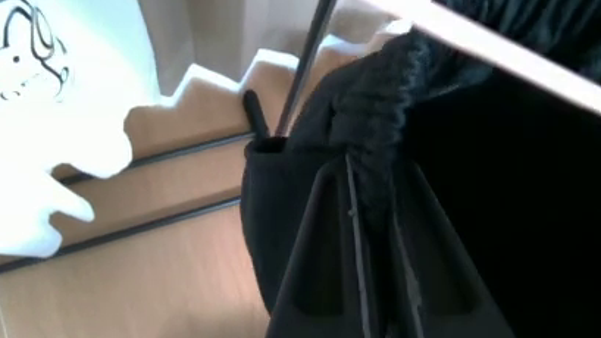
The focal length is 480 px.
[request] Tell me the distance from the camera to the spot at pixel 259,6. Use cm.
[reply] 110.0
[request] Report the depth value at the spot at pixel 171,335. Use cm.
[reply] 111.5
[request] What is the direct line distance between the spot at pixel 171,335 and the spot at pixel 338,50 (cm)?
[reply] 87.2
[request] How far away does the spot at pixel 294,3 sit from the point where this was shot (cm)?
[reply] 113.3
